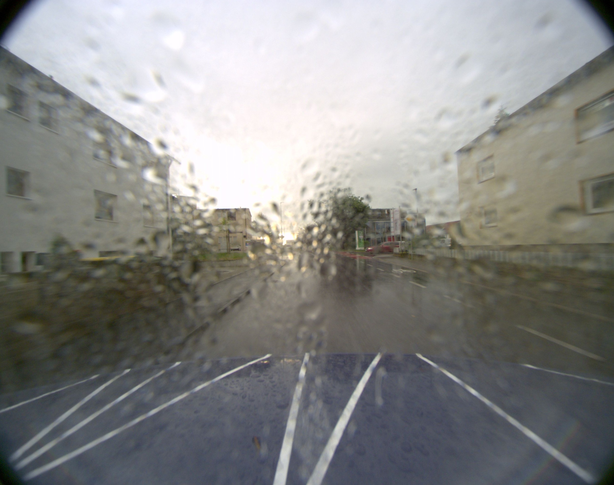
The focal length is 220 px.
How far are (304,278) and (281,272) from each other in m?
3.42

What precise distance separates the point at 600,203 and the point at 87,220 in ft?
67.0

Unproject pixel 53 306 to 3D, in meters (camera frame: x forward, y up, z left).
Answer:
(2.97, -0.85, 3.50)

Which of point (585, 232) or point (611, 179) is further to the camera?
point (585, 232)

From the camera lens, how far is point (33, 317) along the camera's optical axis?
283 cm

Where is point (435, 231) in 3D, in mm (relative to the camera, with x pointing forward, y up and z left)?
(78051, 4841, -46267)

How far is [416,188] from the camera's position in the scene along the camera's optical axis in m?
20.3

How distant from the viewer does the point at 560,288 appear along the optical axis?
5.77m

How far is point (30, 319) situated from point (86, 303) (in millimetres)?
597

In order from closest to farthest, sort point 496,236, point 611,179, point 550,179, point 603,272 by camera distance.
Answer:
point 603,272 < point 611,179 < point 550,179 < point 496,236

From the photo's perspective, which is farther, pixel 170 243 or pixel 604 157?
pixel 170 243

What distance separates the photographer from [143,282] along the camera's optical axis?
15.0 ft

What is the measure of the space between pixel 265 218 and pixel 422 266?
2392 centimetres

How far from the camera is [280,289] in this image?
7792 millimetres

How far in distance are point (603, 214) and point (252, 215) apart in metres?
69.1

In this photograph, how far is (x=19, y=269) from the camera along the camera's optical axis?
22.6ft

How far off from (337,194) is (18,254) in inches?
1273

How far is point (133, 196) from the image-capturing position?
1139cm

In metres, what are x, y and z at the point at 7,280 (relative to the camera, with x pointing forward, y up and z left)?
(6.05, -0.99, 8.45)

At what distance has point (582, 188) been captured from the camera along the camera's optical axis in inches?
327

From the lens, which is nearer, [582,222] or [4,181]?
[4,181]

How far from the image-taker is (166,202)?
45.2 ft

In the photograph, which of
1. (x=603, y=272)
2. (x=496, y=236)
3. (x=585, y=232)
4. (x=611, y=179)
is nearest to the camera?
(x=603, y=272)
